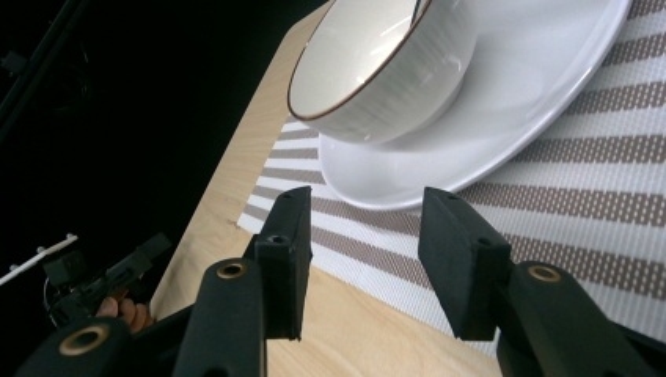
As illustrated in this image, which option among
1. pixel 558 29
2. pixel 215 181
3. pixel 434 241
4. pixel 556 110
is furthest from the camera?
pixel 215 181

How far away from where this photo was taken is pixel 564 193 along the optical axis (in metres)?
0.13

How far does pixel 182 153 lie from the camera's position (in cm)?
106.0

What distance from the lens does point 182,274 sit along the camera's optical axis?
0.45m

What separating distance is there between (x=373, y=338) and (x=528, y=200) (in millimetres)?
99

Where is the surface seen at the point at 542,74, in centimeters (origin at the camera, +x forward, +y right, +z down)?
(15.7, 9.8, -5.3)

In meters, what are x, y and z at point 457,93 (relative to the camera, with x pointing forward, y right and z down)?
(0.181, 0.067, -0.051)

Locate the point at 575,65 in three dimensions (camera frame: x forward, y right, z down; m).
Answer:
(0.140, 0.101, -0.051)

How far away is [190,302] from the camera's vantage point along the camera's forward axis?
0.38 meters

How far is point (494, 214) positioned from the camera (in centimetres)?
15.2

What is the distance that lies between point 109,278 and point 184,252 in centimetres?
13.1

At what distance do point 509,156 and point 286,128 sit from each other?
287 mm

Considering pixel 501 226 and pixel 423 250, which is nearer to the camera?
pixel 423 250

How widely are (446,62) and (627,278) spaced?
105 millimetres

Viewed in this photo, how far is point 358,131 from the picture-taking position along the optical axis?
0.561ft

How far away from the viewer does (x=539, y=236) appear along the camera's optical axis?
13.3cm

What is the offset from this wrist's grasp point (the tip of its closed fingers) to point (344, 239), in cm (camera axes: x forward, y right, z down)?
(11.0, -0.1, 2.7)

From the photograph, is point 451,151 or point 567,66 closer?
point 567,66

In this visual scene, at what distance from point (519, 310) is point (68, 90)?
1.13m

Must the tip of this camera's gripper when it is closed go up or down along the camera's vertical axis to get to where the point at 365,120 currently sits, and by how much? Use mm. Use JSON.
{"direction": "up", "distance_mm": 39}

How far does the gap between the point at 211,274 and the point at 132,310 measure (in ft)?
1.45

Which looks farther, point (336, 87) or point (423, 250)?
point (336, 87)

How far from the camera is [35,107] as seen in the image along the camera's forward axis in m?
0.85

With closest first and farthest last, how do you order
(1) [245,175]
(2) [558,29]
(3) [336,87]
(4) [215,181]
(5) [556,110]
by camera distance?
(5) [556,110] < (2) [558,29] < (3) [336,87] < (1) [245,175] < (4) [215,181]

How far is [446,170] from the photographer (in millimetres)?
170

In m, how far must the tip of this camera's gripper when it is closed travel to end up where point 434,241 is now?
0.03

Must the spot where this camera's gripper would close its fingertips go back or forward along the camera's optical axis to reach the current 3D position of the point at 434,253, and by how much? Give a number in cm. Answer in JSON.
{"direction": "back", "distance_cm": 1.9}
